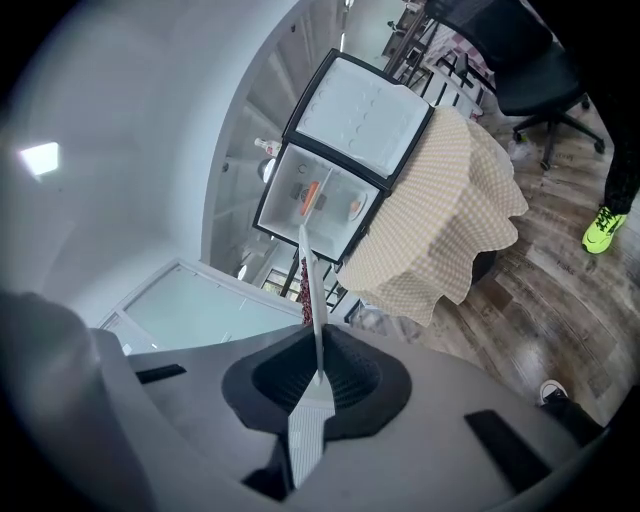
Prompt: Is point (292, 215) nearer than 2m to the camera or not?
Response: Yes.

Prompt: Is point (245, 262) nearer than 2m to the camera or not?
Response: No.

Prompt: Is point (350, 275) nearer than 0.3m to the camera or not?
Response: No.

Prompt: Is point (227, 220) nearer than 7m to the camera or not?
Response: Yes.

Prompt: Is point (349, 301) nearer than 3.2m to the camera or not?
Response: Yes.

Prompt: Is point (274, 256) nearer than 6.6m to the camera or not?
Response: Yes.

